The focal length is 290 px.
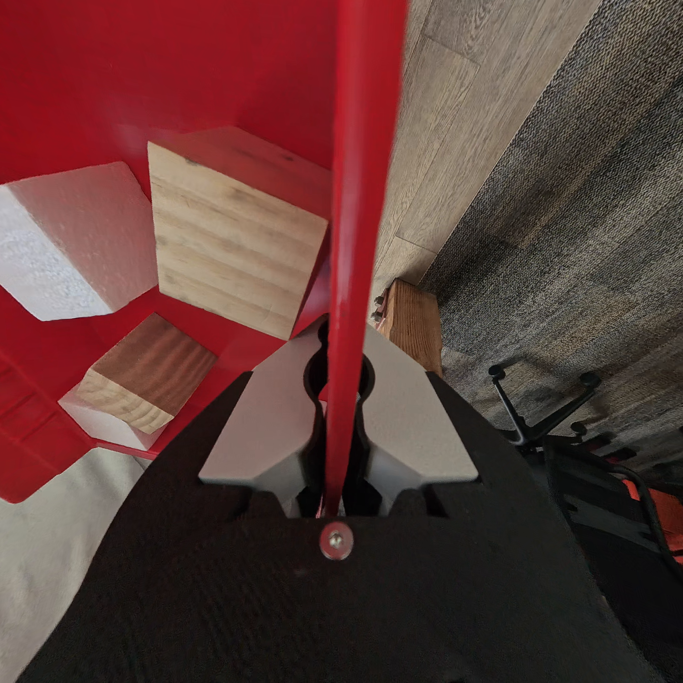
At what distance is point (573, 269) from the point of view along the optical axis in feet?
3.22

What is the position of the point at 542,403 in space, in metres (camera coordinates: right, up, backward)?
(1.011, -0.311, -1.443)

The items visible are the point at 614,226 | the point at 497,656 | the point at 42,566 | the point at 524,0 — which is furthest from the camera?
the point at 614,226

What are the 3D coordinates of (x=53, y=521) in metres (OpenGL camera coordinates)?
(-0.293, -0.184, -0.292)

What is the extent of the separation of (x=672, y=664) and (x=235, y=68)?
1347 mm

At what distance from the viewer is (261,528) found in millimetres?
52

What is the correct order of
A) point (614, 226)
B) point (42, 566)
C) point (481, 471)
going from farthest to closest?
point (614, 226) > point (42, 566) > point (481, 471)

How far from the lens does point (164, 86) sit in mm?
106

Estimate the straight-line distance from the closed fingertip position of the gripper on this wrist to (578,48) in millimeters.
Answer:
989

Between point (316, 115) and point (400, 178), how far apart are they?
91.2 cm

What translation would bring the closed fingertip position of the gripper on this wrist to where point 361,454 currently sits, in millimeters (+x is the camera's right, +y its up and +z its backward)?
(7, -41, 82)

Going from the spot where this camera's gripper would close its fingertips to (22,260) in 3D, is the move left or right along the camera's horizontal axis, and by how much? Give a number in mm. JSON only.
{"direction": "left", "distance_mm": 119}

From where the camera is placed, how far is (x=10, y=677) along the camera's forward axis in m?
0.23

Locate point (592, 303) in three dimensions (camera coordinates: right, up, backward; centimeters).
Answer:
(92.2, 13.8, -105.4)

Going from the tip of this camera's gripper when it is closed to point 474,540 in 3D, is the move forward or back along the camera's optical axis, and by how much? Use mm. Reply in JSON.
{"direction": "back", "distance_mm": 103}

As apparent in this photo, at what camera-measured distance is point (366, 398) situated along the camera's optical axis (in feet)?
0.28

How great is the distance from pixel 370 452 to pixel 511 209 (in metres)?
1.07

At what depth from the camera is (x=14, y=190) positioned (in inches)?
3.65

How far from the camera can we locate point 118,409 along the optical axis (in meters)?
0.17

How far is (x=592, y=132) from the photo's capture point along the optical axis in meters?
0.74

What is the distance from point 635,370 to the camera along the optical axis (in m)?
1.22

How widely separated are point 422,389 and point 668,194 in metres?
1.22

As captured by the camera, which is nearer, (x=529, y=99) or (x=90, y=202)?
(x=90, y=202)

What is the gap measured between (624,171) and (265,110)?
112.1cm

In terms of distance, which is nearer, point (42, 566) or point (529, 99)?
point (42, 566)

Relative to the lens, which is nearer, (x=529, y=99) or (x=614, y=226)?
(x=529, y=99)

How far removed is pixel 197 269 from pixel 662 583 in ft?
4.79
